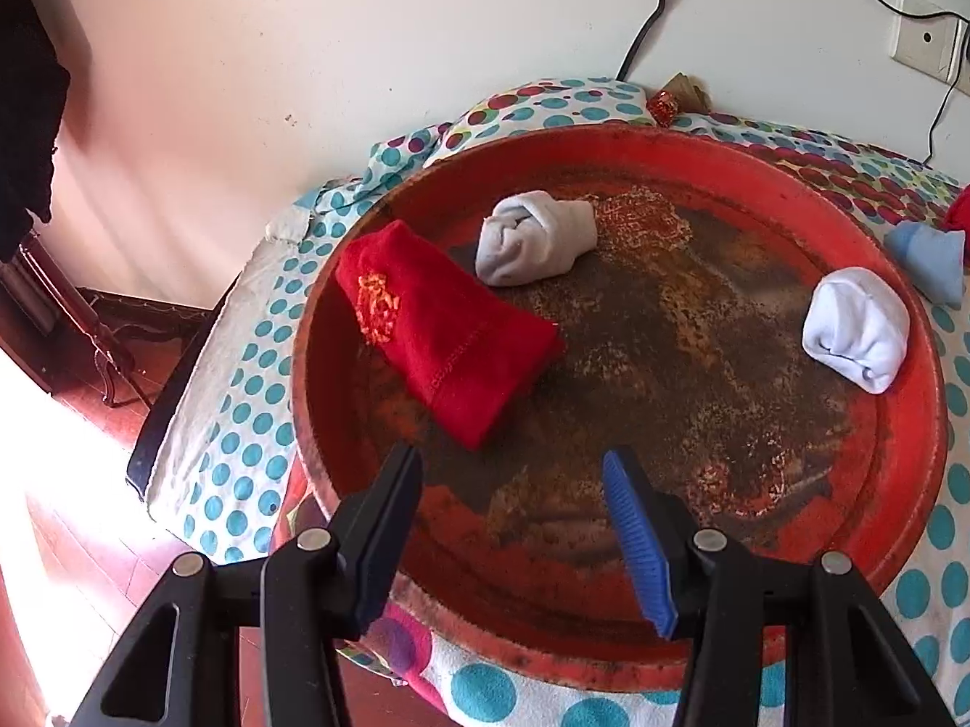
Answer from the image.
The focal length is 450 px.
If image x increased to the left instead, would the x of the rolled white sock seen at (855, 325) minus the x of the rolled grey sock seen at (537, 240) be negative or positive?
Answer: negative
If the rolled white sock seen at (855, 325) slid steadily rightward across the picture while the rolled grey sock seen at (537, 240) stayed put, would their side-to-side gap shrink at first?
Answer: no
